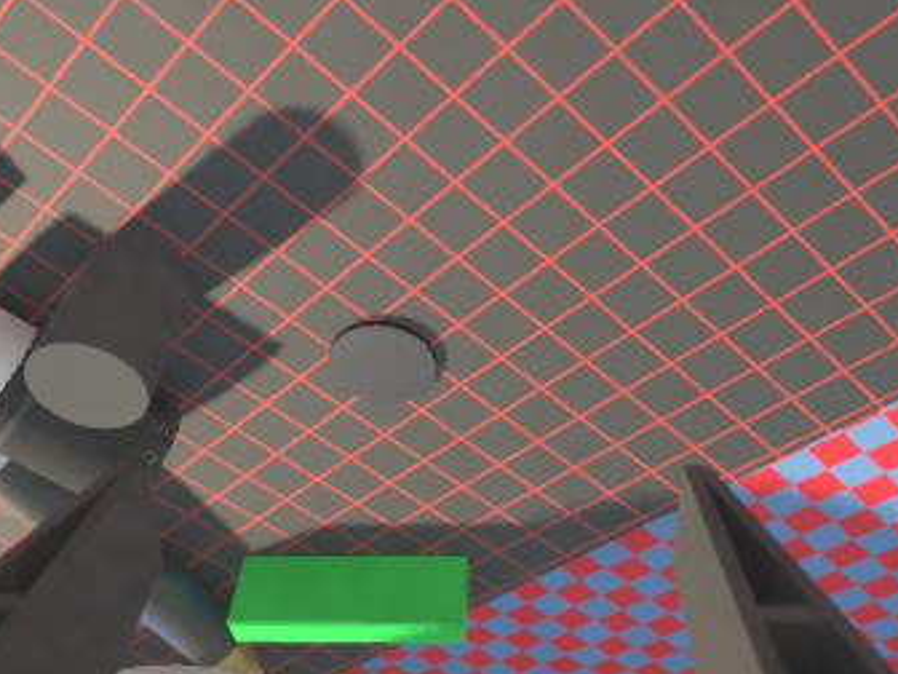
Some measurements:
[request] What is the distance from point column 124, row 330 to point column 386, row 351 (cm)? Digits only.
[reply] 5.6
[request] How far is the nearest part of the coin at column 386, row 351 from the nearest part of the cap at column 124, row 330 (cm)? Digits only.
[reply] 3.0
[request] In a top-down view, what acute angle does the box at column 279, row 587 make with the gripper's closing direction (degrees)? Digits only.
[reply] 5
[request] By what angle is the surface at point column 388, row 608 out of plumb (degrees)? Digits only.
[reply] 1
